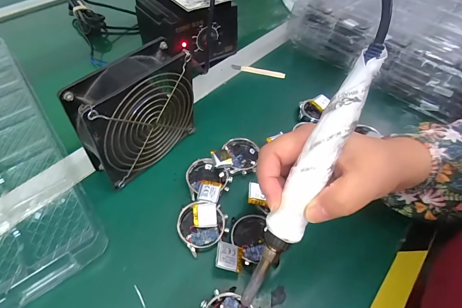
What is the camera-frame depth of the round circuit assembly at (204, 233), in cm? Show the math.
Opposite edges: (181, 239), (221, 210)
Real size parallel to the image plane ≈ 4.8 cm
Apparent size = sqrt((221 - 181)^2 + (239 - 210)^2) = 49 px
Focal length ≈ 280 px
Distance = focal length * real size / apparent size = 280 * 4.8 / 49 = 27.4 cm
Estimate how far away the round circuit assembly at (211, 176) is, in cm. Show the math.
Opposite edges: (185, 179), (231, 179)
Real size parallel to the image plane ≈ 5.1 cm
Apparent size = 231 - 185 = 46 px
Distance = focal length * real size / apparent size = 280 * 5.1 / 46 = 31.0 cm
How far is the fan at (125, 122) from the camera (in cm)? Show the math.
Opposite edges: (69, 120), (190, 55)
Real size parallel to the image plane ≈ 14.5 cm
Apparent size = sqrt((190 - 69)^2 + (120 - 55)^2) = 137 px
Distance = focal length * real size / apparent size = 280 * 14.5 / 137 = 29.6 cm
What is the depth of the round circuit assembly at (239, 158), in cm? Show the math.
Opposite edges: (211, 156), (258, 156)
Real size parallel to the image plane ≈ 5.5 cm
Apparent size = 258 - 211 = 47 px
Distance = focal length * real size / apparent size = 280 * 5.5 / 47 = 32.8 cm
